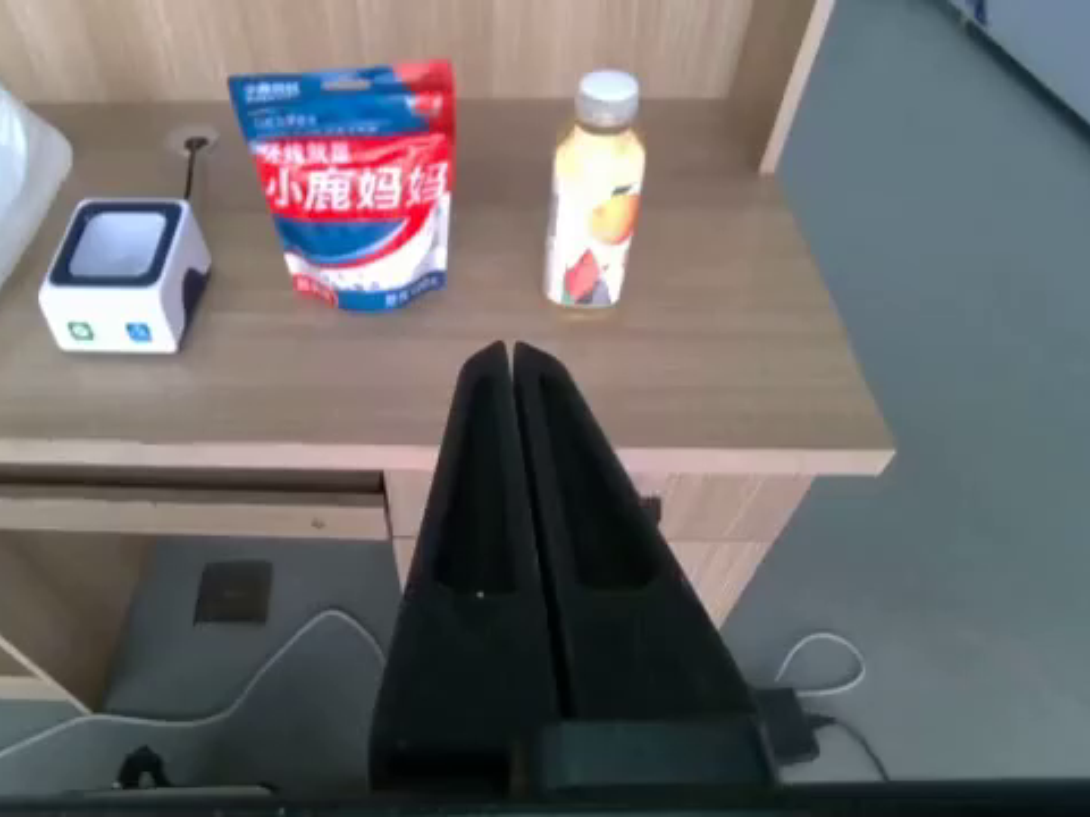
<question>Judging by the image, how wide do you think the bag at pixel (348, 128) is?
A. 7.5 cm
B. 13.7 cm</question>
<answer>B</answer>
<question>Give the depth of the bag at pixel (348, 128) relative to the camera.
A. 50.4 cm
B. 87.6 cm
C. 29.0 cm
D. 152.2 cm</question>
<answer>A</answer>
